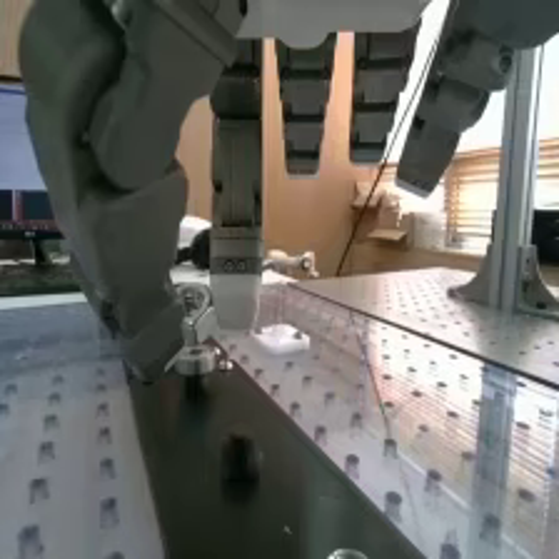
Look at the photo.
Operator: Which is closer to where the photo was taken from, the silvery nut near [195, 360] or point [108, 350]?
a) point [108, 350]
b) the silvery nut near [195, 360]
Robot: b
